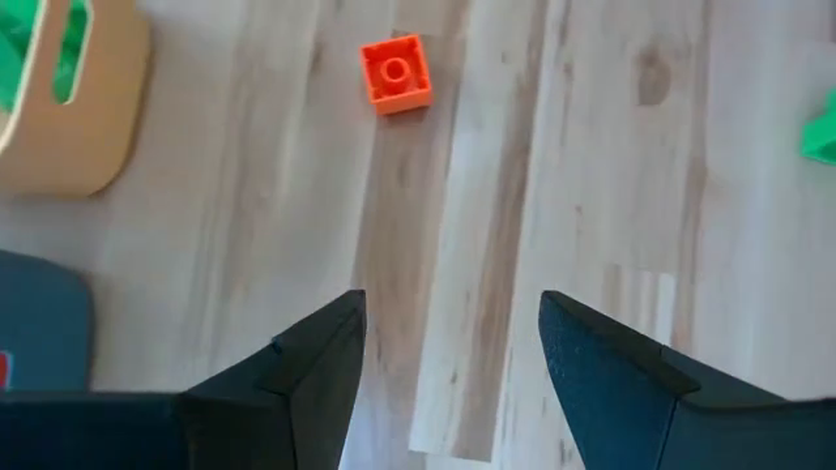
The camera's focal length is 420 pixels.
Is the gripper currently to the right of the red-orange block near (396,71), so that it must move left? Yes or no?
yes
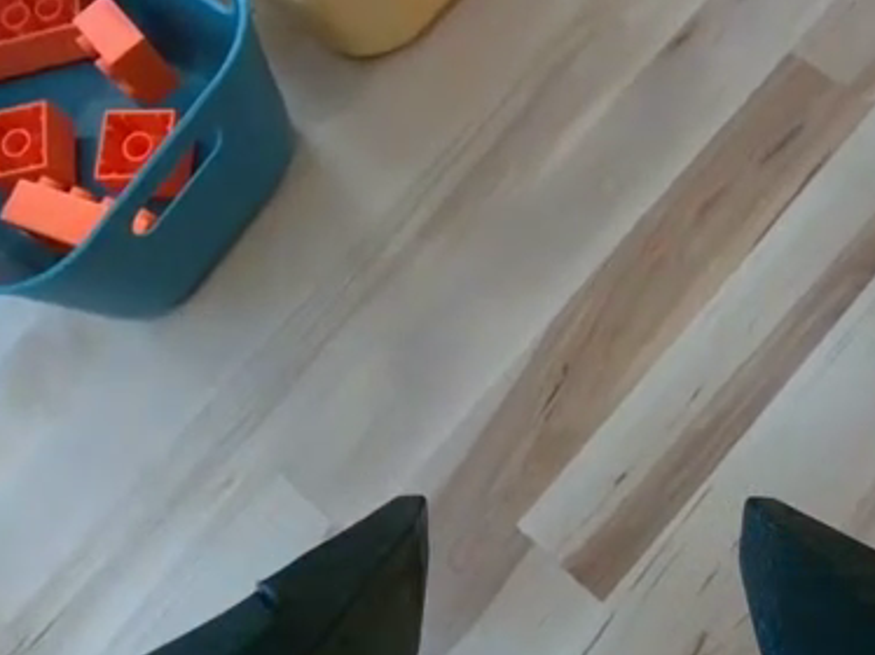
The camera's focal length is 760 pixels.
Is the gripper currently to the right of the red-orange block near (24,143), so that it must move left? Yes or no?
yes
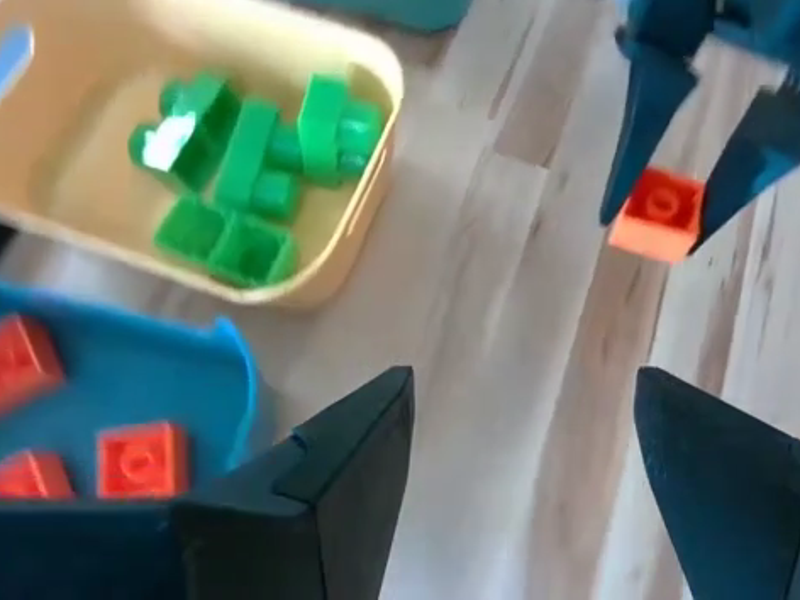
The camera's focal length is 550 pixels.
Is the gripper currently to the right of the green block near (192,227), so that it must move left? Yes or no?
yes
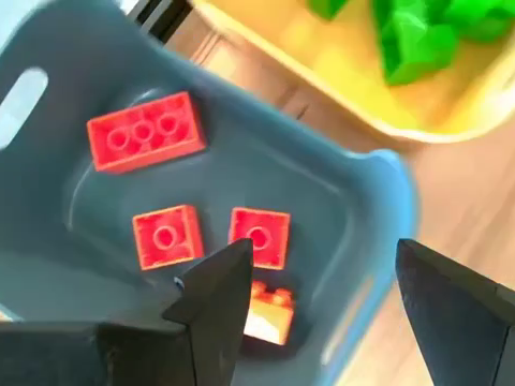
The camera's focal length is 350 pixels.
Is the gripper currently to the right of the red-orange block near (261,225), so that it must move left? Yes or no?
yes
